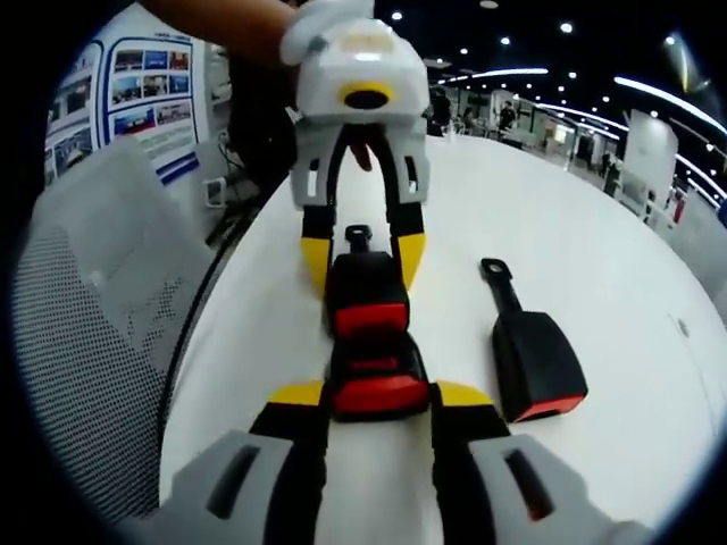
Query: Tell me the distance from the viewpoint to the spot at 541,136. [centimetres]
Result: 385.4
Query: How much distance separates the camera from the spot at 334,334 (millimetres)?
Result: 150
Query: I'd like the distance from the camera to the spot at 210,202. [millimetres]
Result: 1471
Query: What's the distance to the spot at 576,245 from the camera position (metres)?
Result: 0.255
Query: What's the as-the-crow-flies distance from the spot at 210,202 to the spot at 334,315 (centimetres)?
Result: 189.8
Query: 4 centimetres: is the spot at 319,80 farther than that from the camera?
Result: yes
